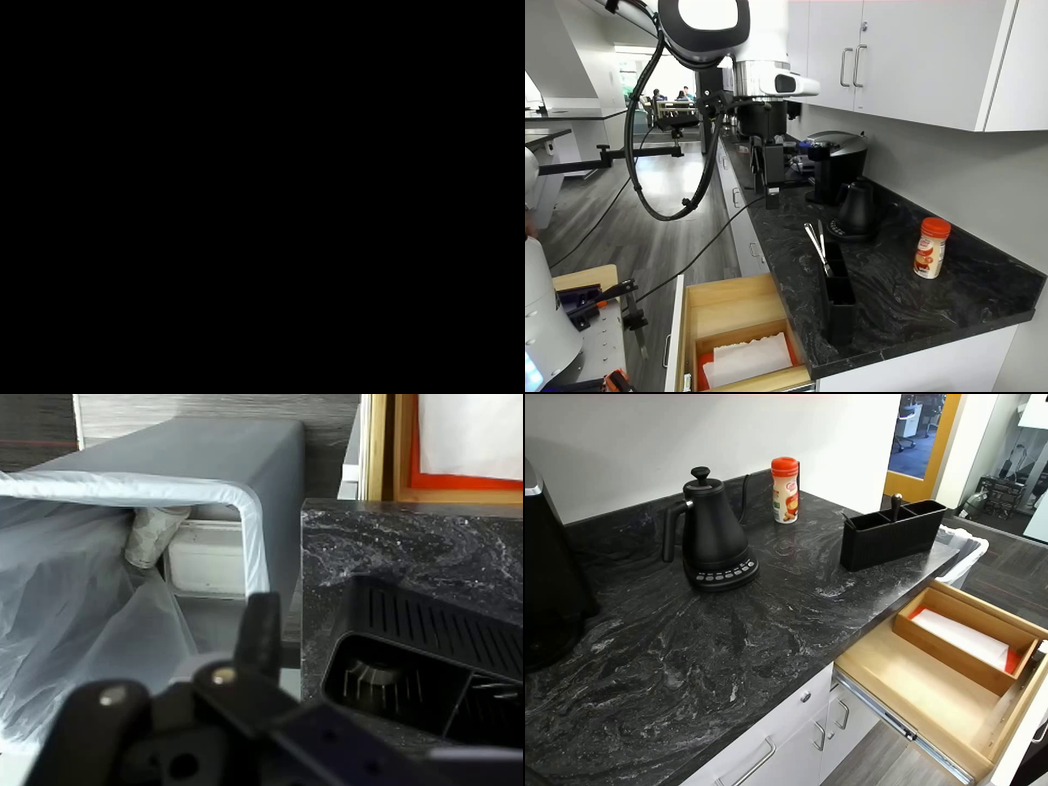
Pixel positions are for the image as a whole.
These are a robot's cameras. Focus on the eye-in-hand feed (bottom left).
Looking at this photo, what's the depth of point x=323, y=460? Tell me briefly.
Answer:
The z-distance from the camera to point x=323, y=460 is 1378 millimetres.
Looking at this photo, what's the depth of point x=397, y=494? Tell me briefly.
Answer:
The z-distance from the camera to point x=397, y=494 is 580 millimetres.
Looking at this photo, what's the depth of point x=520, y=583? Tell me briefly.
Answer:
The z-distance from the camera to point x=520, y=583 is 498 millimetres.
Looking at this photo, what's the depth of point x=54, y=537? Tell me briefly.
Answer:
The z-distance from the camera to point x=54, y=537 is 923 millimetres.
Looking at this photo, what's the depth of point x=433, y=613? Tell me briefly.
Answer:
The z-distance from the camera to point x=433, y=613 is 483 millimetres.
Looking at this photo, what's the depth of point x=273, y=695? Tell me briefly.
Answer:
The z-distance from the camera to point x=273, y=695 is 112 millimetres.
